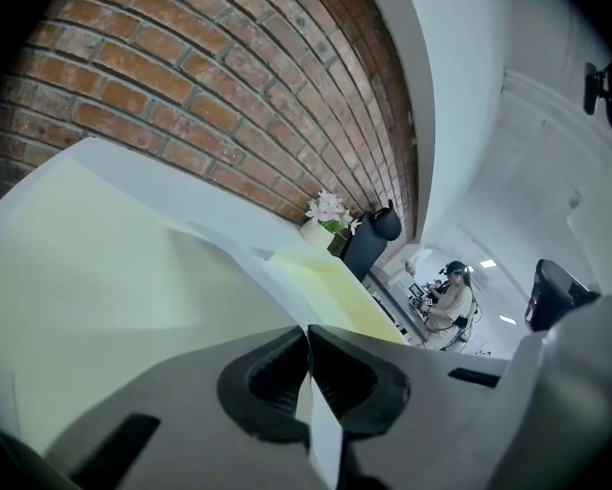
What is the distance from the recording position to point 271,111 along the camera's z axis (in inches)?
12.55

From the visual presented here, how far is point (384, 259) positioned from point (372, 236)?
1.34 m

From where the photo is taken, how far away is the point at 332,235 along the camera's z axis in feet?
1.97

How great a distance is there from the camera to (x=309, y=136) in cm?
41.4

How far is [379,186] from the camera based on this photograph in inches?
30.64

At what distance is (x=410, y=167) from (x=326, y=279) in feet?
2.95

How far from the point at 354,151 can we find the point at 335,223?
28.5 centimetres

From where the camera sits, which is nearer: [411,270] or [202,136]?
[202,136]

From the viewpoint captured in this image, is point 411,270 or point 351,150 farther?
point 411,270

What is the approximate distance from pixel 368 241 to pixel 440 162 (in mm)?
608

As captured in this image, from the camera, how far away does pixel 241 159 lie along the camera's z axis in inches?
14.43

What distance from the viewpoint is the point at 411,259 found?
222.3 centimetres

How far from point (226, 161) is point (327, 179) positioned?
35.8 centimetres

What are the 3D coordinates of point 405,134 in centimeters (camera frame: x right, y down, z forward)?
(46.7, -52.4, 58.7)

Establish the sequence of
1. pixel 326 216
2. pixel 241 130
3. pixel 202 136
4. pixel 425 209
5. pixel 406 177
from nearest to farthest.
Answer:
1. pixel 202 136
2. pixel 241 130
3. pixel 326 216
4. pixel 406 177
5. pixel 425 209

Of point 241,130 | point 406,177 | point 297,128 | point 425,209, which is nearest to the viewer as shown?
point 241,130

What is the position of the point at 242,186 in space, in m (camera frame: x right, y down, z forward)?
(-0.181, -0.167, 0.421)

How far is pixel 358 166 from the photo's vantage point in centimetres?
60.2

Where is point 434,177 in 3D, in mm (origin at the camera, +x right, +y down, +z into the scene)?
(752, -399, 739)

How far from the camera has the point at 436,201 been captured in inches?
43.17

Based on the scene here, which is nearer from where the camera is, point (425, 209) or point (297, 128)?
point (297, 128)

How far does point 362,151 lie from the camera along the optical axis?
1.822 ft

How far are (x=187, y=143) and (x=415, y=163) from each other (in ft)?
3.69
